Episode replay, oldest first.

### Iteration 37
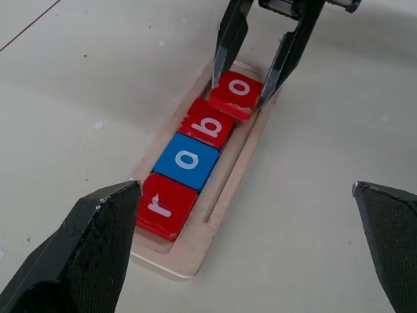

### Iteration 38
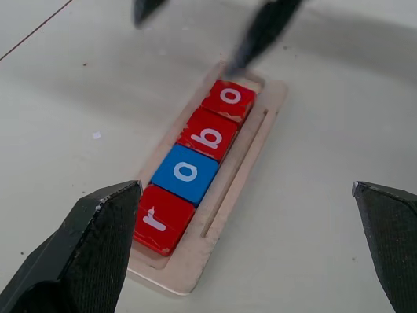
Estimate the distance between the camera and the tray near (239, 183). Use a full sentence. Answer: The tray near (239, 183) is at a depth of 0.186 metres.
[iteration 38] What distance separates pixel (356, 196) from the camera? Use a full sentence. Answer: The z-distance from the camera to pixel (356, 196) is 0.098 metres.
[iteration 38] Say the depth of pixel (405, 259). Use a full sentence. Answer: The camera sees pixel (405, 259) at a depth of 0.072 metres.
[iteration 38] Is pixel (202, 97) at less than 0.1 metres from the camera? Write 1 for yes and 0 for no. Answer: 0
